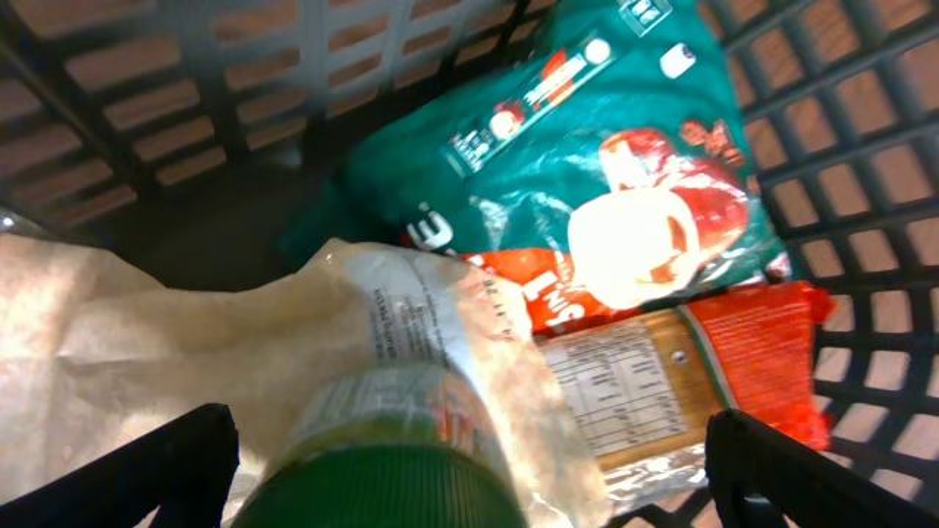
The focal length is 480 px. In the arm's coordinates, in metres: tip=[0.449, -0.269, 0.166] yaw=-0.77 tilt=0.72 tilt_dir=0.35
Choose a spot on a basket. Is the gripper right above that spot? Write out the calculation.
Basket: at (167, 93)
Spot straight below the gripper: (442, 421)
Error right in the image: about -0.074 m
Error up in the image: about 0.090 m
Image right, in the arm's axes = (cos(yaw), sin(yaw)) = (cos(-0.77), sin(-0.77)) = (0.718, -0.696)
Image up, in the arm's axes = (-sin(yaw), cos(yaw)) = (0.696, 0.718)
Move = error right * image right + error up * image up = -0.074 * (0.718, -0.696) + 0.090 * (0.696, 0.718) = (0.010, 0.116) m
Goal = tip + move = (0.449, -0.269) + (0.010, 0.116) = (0.459, -0.153) m
Distance to move = sqrt(0.010^2 + 0.116^2) = 0.116 m
Lined up (within 0.02 m)? 0.116 >= 0.02, so no
